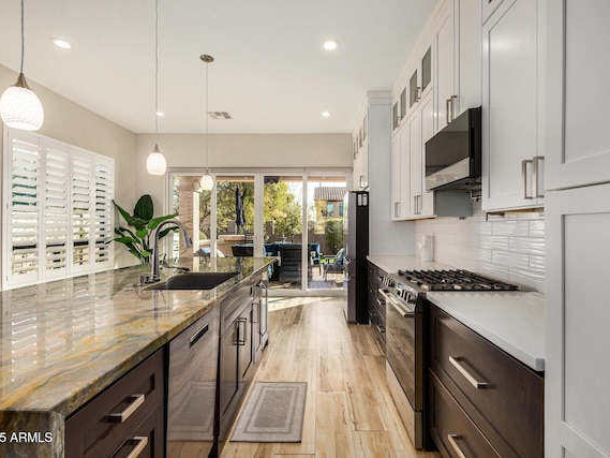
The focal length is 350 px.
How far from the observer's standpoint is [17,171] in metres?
3.89

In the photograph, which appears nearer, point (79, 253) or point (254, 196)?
point (79, 253)

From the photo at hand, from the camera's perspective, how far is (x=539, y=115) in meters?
1.29

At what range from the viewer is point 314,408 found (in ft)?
7.57

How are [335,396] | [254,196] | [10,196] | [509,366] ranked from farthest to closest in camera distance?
[254,196], [10,196], [335,396], [509,366]

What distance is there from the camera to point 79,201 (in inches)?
192

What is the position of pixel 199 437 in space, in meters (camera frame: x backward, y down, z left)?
(-1.46, 0.85, 0.43)

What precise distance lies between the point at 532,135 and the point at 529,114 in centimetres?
9

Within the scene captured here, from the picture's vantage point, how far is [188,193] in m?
6.19

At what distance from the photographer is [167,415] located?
113 centimetres

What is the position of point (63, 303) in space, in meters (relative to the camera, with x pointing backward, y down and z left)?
(-1.45, 0.30, 0.96)

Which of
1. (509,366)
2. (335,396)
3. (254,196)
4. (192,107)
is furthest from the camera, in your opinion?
(254,196)

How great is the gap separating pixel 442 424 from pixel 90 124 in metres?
5.53

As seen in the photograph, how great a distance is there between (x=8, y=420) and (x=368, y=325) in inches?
152

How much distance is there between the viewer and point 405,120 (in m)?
3.44

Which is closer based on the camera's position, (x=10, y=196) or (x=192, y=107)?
(x=10, y=196)

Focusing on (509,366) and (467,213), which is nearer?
(509,366)

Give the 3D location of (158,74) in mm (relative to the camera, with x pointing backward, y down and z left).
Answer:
(-3774, -1628, 1542)

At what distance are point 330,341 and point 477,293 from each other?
211 cm

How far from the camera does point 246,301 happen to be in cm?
234

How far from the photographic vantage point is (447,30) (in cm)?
231

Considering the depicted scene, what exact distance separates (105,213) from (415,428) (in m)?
5.26

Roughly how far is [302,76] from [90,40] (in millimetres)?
1935
